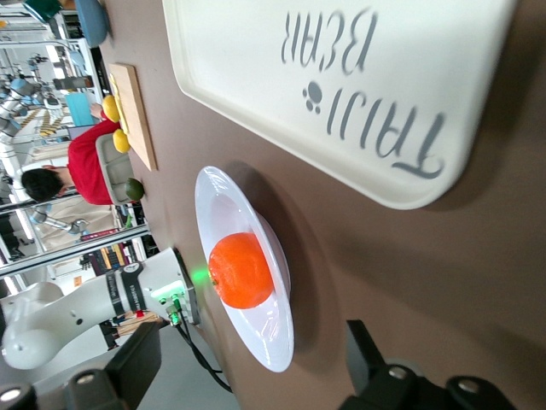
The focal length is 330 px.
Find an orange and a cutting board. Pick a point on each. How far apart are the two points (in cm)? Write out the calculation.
Orange: pixel (237, 264), depth ≈ 30.1 cm
Cutting board: pixel (124, 73), depth ≈ 75.7 cm
Offset across the image ≈ 47.9 cm
Depth offset = 75.7 - 30.1 = 45.6 cm
Total distance = √(offset across the image² + depth offset²) = √(47.9² + 45.6²) = 66.1 cm
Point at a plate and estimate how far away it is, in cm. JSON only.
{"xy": [264, 326], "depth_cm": 35.4}
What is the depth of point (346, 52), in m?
0.174
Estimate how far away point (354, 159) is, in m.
0.190
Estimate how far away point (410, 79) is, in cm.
14.5
